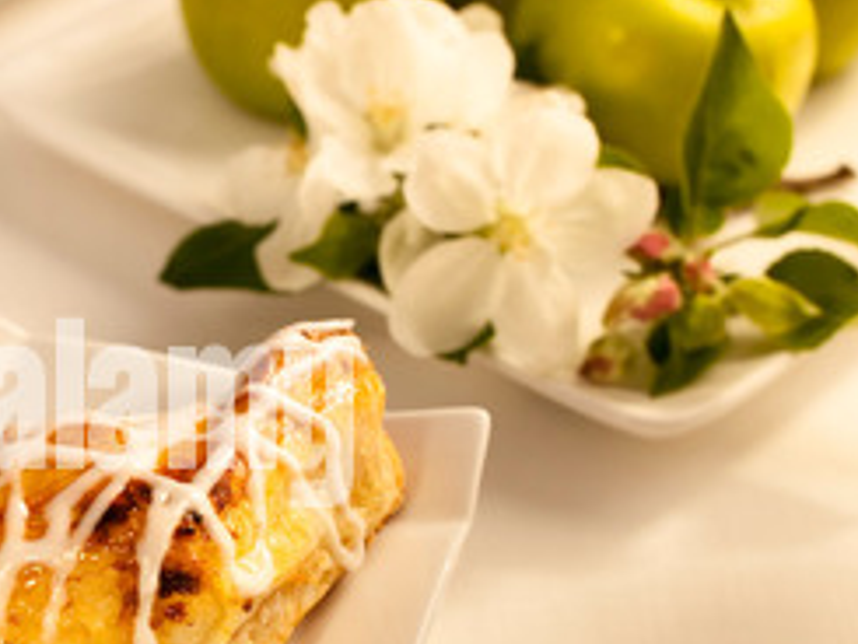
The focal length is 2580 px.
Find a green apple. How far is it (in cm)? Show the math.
Location: (663, 22)
Edges: (513, 36), (810, 8)
Span in pixels = √((810 - 513)² + (36 - 8)²) = 298 px
Physical span ≈ 8.5 cm
Depth = focal length · physical span / span in pixels = 2580 · 8.5 / 298 = 73.6 cm
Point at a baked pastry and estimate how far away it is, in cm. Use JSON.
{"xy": [92, 572], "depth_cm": 53.2}
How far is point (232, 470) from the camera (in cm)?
54.6
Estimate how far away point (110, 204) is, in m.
0.77
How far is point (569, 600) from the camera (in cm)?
63.9
